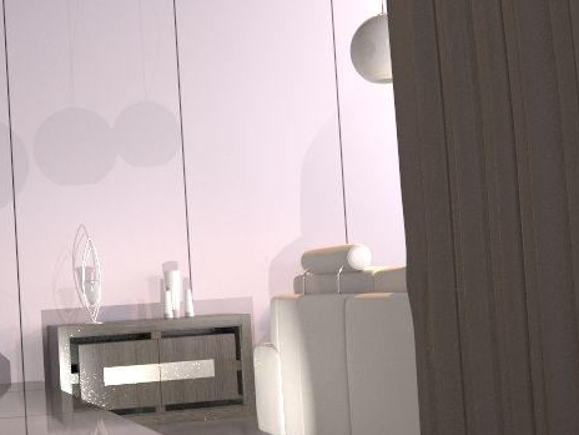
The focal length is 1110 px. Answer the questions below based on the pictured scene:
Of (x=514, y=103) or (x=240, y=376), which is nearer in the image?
(x=514, y=103)

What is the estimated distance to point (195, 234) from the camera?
642 cm

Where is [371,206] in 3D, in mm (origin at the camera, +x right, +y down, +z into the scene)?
(492, -63, 6853)

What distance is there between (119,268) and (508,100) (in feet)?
15.3

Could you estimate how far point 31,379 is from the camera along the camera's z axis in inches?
237

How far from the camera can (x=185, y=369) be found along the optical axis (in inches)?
233

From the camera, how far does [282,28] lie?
6.72 meters

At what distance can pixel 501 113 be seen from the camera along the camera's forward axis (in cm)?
180

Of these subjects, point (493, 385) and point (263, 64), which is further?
point (263, 64)

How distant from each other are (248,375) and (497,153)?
14.4 ft

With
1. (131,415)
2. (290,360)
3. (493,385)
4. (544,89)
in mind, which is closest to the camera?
(544,89)

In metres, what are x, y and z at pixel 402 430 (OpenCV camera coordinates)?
(0.37, 0.70, 3.69)

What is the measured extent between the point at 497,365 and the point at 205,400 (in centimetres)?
421

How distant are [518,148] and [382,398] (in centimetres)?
220

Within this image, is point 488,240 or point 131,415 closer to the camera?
point 488,240

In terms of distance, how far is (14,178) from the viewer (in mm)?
6059

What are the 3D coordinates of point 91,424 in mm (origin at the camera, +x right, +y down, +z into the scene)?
(-647, 677, 3563)

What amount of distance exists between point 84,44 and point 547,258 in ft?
16.2

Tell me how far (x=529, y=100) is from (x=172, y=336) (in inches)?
177

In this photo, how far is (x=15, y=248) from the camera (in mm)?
6032

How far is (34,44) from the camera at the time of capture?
20.2 feet

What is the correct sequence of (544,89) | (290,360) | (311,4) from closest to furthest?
(544,89), (290,360), (311,4)

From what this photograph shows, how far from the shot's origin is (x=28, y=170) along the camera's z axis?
6.09 metres
